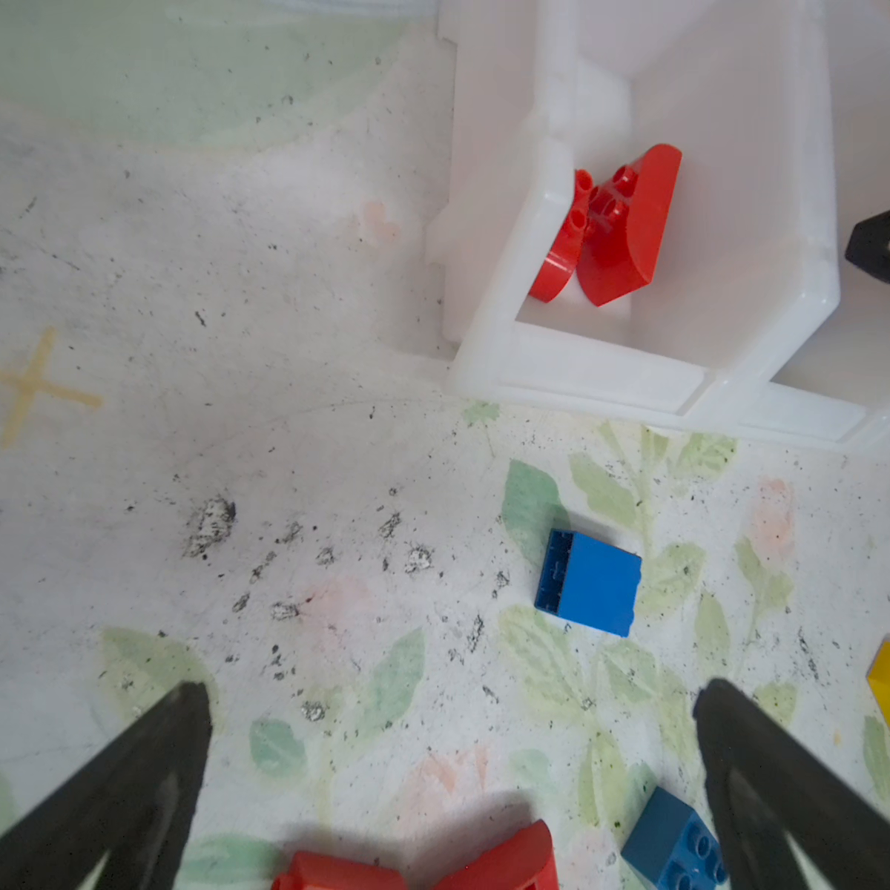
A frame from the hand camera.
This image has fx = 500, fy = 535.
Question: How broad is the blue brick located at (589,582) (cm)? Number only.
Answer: 3.9

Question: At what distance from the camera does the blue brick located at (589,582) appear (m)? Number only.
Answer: 0.193

